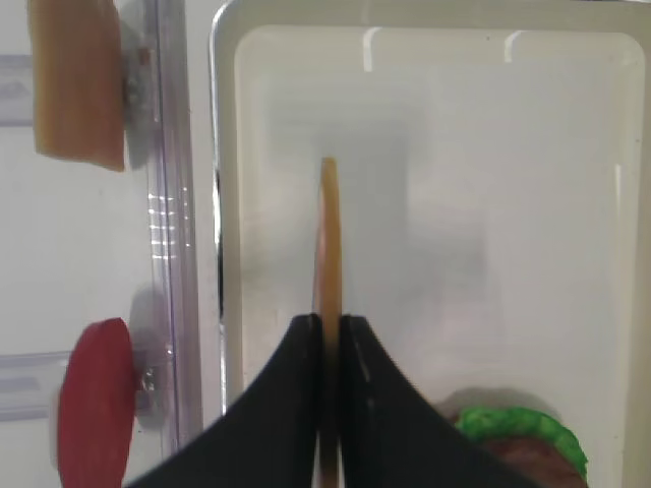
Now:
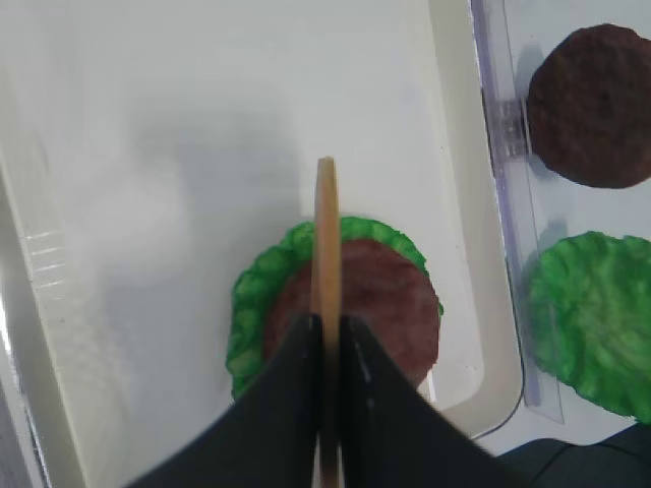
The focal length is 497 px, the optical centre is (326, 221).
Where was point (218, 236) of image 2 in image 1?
hidden
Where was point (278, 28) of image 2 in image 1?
[484, 219]
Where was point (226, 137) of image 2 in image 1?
[419, 310]
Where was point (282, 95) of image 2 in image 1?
[475, 277]
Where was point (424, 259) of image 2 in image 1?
[586, 460]
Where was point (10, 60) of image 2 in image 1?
[265, 232]
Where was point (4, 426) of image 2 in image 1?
out of view
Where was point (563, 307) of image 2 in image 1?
out of view
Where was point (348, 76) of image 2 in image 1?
[541, 266]
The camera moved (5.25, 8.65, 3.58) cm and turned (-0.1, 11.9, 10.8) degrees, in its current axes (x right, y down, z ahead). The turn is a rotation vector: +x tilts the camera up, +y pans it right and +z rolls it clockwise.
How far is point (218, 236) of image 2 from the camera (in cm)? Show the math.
Match in image 1: hidden, so can't triangulate
Depth: about 25.2 cm
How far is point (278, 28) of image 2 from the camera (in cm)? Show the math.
Match in image 1: (484, 219)
Lens distortion: small
With the camera's turn undone = (484, 219) rotated by (0.1, -11.9, -10.8) degrees = (373, 199)
Parallax in y = 199 - 28 = 171 px
Pixels from centre = 199 - 221 = -22 px
Depth = (focal length * move down - pixels from centre * move ahead) / parallax = (497 * 8.65 - (-22) * 3.58) / 171 = (4299.05 - (-78.76)) / 171 = 4377.81 / 171 = 25.6 cm
